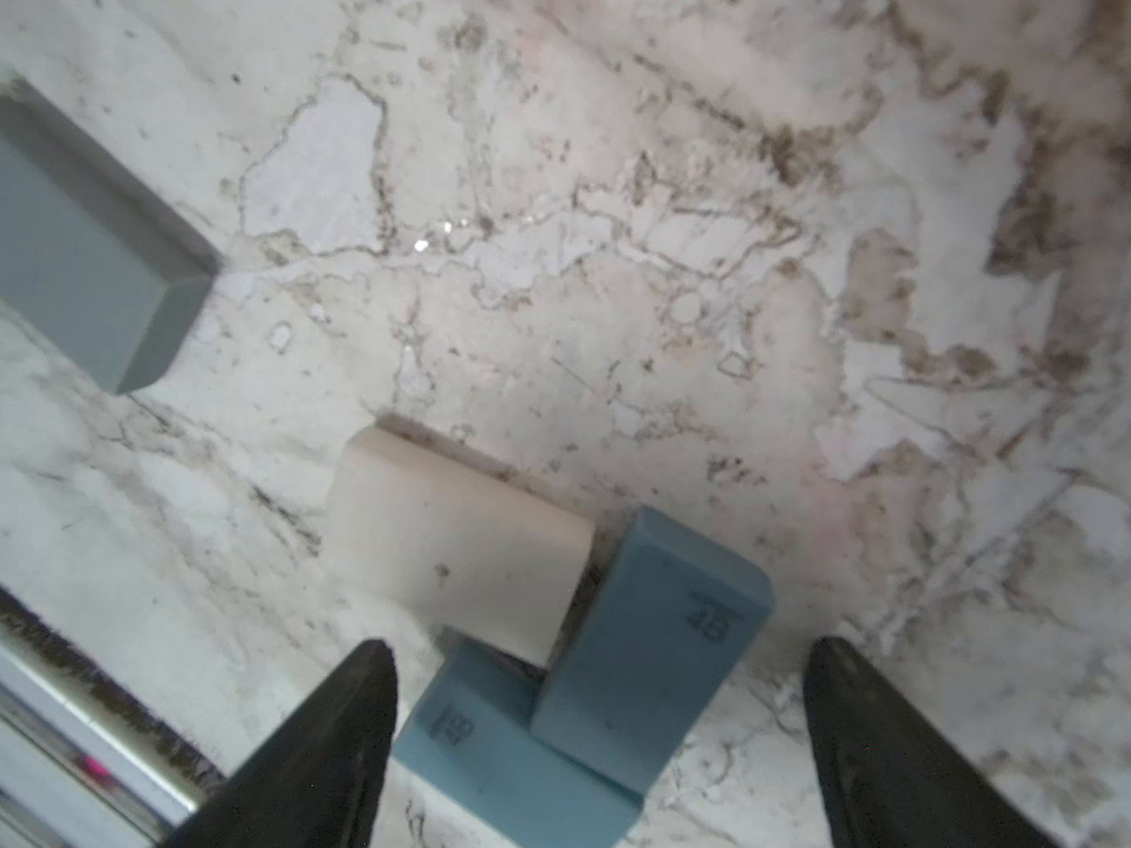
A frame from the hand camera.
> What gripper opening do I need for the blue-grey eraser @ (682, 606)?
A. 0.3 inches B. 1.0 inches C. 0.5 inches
B.
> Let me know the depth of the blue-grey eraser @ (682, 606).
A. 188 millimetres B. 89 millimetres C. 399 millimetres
B.
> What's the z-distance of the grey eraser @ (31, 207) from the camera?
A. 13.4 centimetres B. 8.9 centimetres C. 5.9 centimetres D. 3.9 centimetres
B.
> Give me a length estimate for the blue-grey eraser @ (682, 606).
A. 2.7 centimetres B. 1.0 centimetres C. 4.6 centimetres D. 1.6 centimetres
C.
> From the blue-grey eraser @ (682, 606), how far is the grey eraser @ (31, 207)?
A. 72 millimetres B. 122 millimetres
B.
